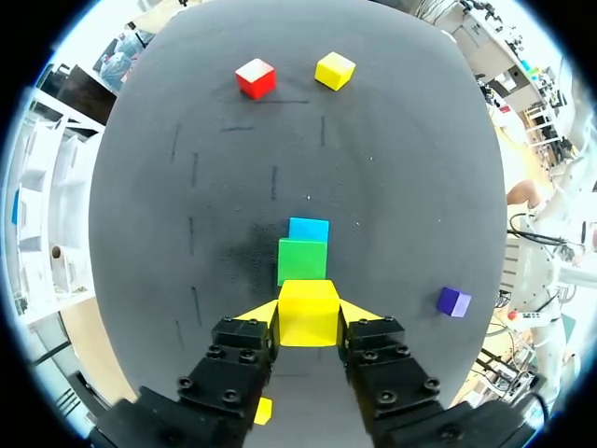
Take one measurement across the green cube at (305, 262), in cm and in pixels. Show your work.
Actual size ≈ 2.9 cm
Opposite edges: (279, 261), (326, 263)
Size in pixels = √((326 − 279)² + (263 − 261)²) = 47 px
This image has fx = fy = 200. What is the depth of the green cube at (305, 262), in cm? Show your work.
Depth = focal length × actual size / size in pixels = 200 × 2.9 / 47 = 12.3 cm
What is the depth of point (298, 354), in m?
0.181
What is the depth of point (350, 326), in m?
0.078
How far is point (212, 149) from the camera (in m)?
0.171
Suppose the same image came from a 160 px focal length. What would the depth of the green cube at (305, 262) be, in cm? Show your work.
Depth = focal length × actual size / size in pixels = 160 × 2.9 / 47 = 9.9 cm
